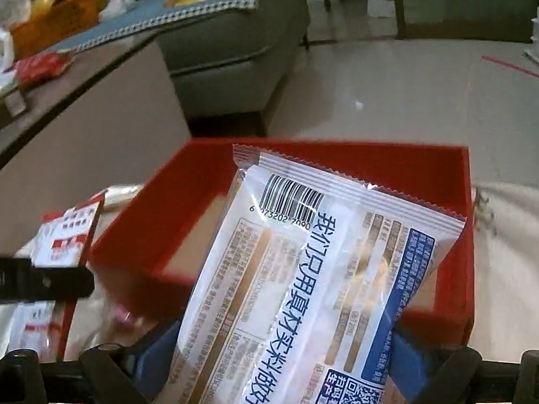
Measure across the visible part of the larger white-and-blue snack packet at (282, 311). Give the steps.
Real span: about 6.7 cm
Edges: (195, 284), (390, 345)
Span in pixels = sqrt((390 - 195)^2 + (345 - 284)^2) = 204 px
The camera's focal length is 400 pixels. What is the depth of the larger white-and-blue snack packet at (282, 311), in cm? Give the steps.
Distance = focal length * real span / span in pixels = 400 * 6.7 / 204 = 13.1 cm
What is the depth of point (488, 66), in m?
1.260
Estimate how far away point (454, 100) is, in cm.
110.1
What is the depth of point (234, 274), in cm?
13.3
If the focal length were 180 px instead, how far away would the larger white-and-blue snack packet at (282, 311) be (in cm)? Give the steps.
Distance = focal length * real span / span in pixels = 180 * 6.7 / 204 = 5.9 cm
